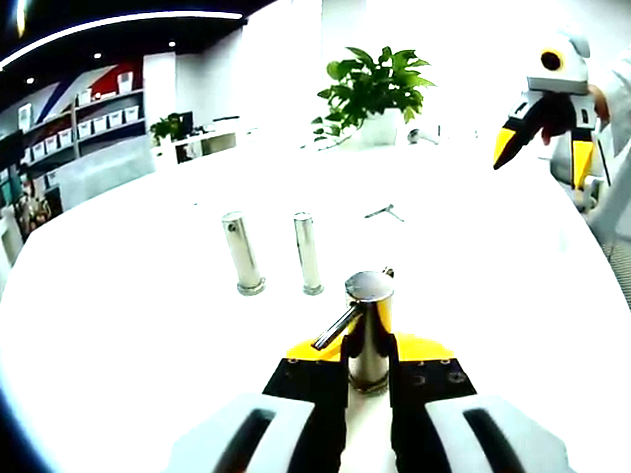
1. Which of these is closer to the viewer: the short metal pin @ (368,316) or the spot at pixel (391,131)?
The short metal pin @ (368,316)
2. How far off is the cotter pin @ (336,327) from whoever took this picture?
3.4 inches
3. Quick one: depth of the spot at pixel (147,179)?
28.8 inches
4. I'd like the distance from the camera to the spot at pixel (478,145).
32.5 inches
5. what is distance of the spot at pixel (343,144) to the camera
34.3 inches
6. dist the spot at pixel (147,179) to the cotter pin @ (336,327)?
35.2 inches
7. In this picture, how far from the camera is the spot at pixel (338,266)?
8.9 inches
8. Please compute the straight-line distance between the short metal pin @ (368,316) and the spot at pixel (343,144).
33.8 inches
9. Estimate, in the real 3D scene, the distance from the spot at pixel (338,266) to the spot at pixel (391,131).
28.0 inches
